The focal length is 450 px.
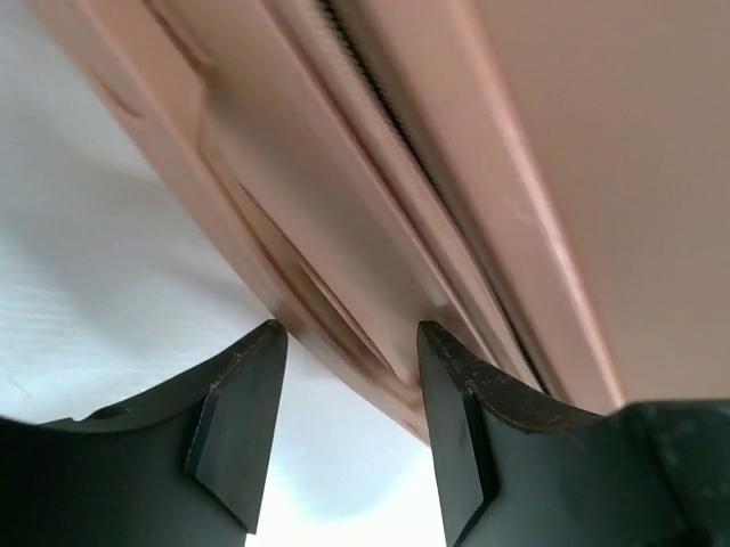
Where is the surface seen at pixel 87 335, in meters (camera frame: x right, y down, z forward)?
(-0.096, 0.019, 0.151)

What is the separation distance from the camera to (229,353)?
110mm

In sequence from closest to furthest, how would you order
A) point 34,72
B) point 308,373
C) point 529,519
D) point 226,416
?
point 529,519 < point 226,416 < point 34,72 < point 308,373

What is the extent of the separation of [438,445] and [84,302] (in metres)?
0.126

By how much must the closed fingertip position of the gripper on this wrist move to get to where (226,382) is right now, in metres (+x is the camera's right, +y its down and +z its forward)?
(-0.023, 0.005, -0.058)

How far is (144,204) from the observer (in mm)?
165

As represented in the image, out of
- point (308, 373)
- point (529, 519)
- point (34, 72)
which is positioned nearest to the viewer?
point (529, 519)

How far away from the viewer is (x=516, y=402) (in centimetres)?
7.9

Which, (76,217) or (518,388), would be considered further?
(76,217)

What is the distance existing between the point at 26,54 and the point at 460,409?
0.170 meters

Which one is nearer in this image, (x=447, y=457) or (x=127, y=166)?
(x=447, y=457)

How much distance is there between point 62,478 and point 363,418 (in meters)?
0.203

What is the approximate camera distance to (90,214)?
0.153 meters

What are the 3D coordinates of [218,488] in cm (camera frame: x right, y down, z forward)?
(-2.8, 3.9, 8.3)

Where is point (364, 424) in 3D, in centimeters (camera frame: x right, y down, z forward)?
(-0.2, 7.8, 24.1)

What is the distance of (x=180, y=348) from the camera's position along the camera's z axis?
173mm

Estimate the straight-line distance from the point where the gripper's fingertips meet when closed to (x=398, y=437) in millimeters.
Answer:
135

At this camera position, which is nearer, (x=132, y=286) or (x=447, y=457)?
(x=447, y=457)

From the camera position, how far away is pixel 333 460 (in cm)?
22.5

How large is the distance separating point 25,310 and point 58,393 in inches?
1.14

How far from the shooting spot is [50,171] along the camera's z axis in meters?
0.146

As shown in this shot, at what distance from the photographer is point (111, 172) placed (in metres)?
0.158

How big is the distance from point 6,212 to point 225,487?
4.59 inches

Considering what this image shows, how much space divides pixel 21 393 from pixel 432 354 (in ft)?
0.422

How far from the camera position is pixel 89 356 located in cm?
15.2

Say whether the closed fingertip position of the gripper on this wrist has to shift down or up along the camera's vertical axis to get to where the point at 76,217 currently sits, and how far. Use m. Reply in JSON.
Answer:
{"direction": "up", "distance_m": 0.038}

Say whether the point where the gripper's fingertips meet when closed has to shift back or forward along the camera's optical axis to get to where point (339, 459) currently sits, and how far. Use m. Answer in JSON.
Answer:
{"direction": "forward", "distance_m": 0.079}
